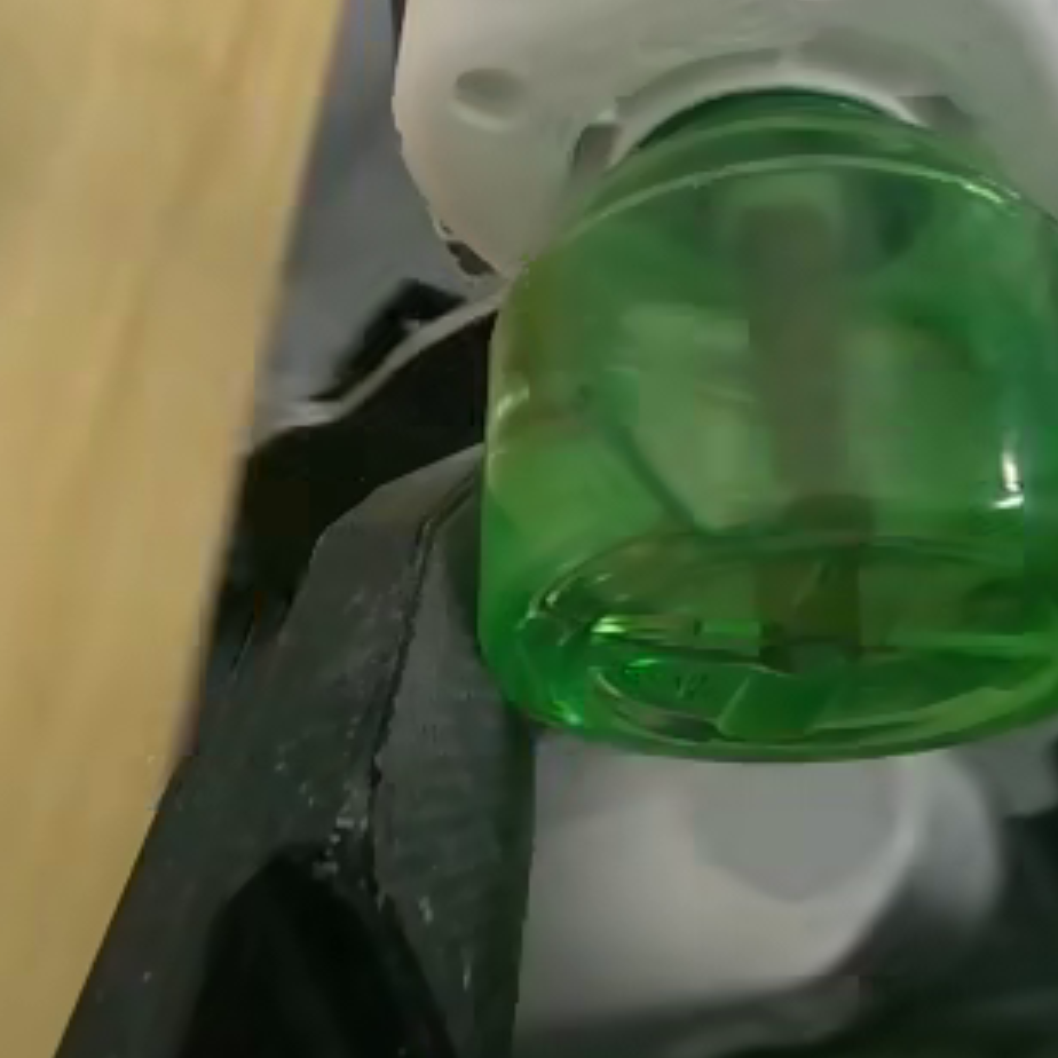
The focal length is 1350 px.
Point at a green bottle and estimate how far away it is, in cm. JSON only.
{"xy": [812, 510], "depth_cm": 6.8}
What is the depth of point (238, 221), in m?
0.35
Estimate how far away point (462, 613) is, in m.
0.08
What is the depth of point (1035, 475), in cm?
7.1
